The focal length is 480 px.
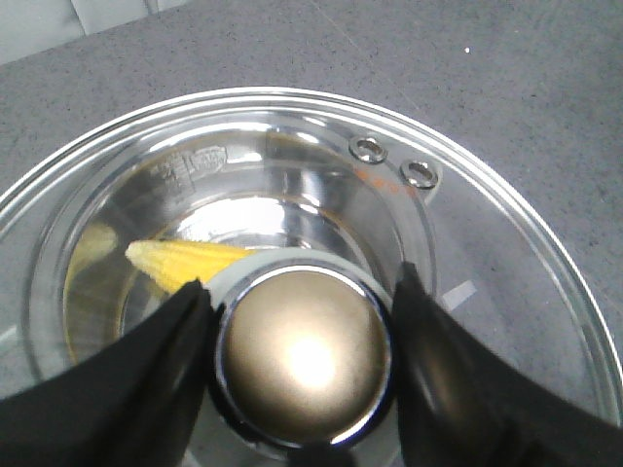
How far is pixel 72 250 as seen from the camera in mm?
219

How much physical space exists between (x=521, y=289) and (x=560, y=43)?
35.3cm

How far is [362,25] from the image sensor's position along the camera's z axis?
0.613 meters

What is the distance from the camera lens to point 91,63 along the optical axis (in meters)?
0.570

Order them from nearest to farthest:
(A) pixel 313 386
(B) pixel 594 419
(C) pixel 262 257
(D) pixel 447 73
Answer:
(B) pixel 594 419
(A) pixel 313 386
(C) pixel 262 257
(D) pixel 447 73

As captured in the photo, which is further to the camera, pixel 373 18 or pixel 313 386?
pixel 373 18

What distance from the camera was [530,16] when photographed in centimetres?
62.4

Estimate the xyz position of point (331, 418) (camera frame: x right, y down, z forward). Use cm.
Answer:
(0.4, 4.2, 9.9)

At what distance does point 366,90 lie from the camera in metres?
0.548

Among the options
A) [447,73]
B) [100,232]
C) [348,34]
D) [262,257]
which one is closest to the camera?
[262,257]

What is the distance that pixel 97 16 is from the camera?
1.919 feet

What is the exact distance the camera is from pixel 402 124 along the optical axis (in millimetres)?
221

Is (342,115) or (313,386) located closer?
(313,386)

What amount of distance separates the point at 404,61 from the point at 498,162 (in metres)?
0.175

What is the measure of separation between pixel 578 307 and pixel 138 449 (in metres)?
0.153

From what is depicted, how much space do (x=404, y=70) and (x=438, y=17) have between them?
115 millimetres

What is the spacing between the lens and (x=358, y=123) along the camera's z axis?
8.92 inches

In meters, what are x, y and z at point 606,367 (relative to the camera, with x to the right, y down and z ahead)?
(0.099, 0.052, 0.162)

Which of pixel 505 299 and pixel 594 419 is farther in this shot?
pixel 505 299

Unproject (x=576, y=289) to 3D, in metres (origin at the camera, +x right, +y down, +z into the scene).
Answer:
(0.094, 0.027, 0.171)

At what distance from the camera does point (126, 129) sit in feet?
0.713

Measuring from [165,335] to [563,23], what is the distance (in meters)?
0.684

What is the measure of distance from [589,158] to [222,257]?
0.412 metres
